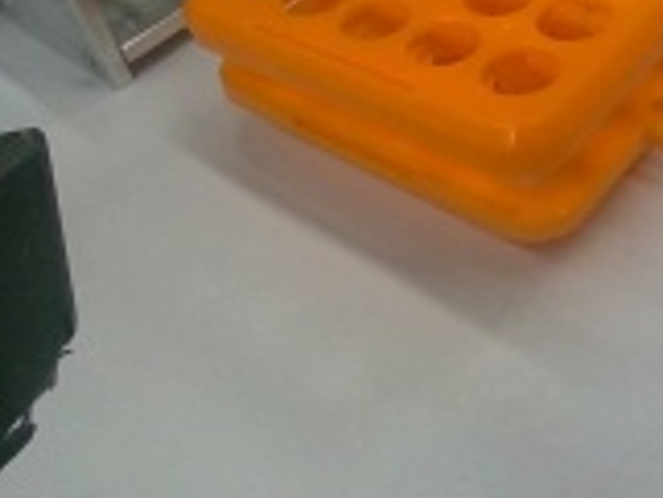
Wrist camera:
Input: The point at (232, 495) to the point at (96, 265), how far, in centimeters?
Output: 8.7
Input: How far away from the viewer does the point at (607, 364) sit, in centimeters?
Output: 19.9
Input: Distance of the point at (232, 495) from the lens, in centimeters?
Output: 20.1
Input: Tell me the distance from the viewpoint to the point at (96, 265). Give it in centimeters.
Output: 25.9
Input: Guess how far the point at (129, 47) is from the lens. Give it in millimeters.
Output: 307
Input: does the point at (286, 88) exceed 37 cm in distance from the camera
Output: No
